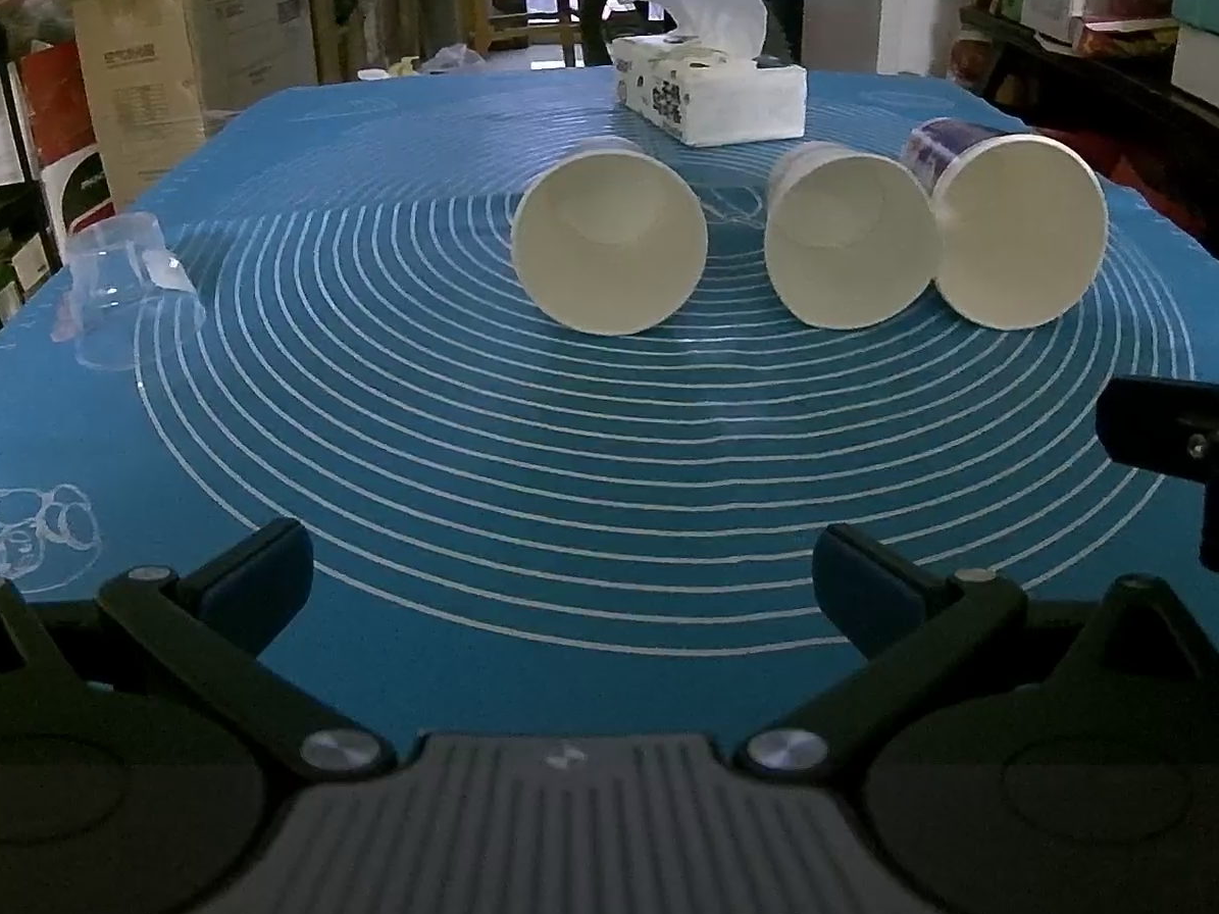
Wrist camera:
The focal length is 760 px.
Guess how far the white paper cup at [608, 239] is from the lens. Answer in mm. Depth: 270 millimetres.
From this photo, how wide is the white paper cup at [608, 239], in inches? About 2.8 inches.
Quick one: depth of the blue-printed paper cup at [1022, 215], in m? The blue-printed paper cup at [1022, 215] sits about 0.261 metres away.
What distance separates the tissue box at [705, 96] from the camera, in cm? Estimated at 45.2 centimetres.
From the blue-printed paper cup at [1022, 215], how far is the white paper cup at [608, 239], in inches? Straight line: 6.6 inches.
